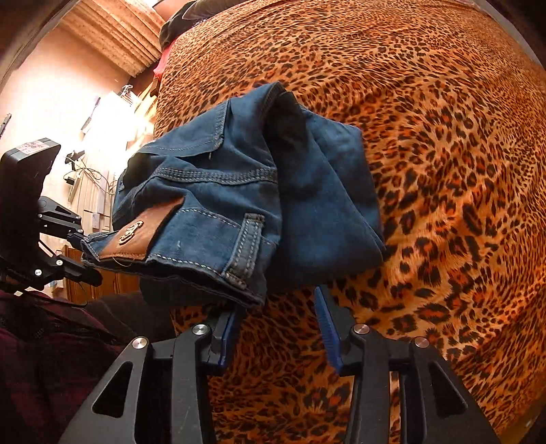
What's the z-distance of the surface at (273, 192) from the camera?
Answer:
0.133 meters
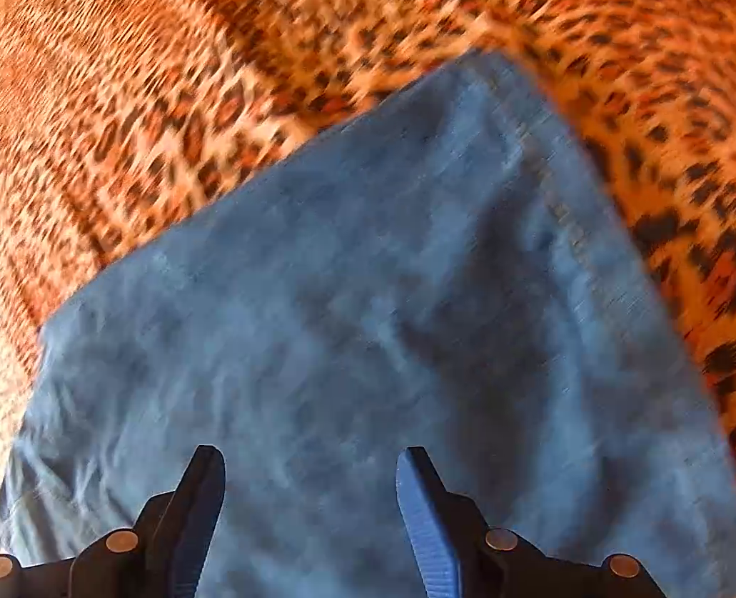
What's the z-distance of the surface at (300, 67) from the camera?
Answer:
0.190 meters
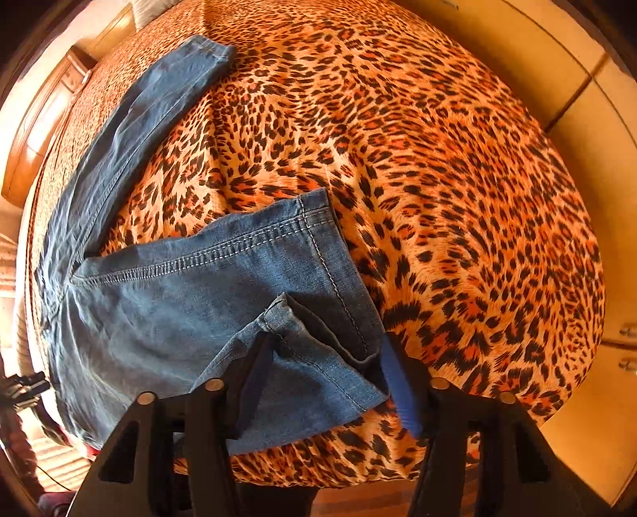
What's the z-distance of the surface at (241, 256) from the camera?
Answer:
0.141 meters
